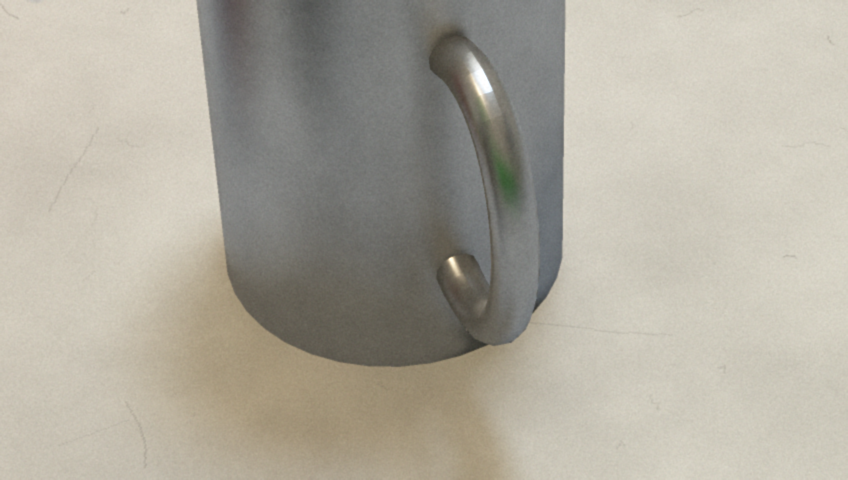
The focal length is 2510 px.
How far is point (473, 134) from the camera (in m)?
0.50
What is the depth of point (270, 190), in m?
0.55
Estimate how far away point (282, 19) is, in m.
0.51
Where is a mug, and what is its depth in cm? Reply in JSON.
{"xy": [388, 169], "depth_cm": 53.0}
